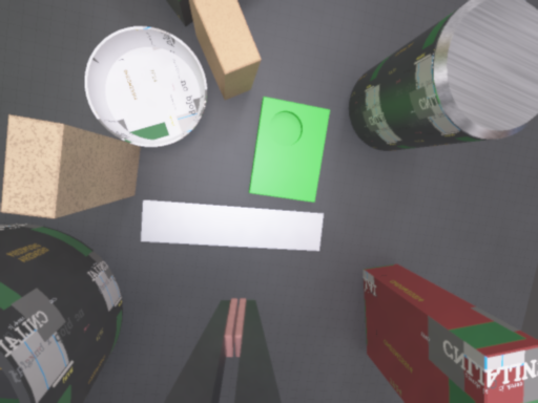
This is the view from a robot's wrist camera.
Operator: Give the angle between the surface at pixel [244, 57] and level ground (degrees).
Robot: 0°
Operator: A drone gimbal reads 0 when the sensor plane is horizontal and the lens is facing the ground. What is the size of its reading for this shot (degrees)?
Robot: 11°
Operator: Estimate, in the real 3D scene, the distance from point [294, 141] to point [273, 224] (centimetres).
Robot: 7.3 centimetres
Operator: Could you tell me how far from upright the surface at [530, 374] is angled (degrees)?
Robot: 90°
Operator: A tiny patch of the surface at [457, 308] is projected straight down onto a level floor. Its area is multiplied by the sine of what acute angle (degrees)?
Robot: 0°
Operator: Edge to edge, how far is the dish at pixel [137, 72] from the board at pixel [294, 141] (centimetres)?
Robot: 4.4 centimetres
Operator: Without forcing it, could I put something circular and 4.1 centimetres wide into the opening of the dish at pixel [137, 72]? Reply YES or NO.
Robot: YES
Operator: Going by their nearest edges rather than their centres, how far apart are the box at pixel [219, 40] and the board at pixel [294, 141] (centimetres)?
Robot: 1.2 centimetres
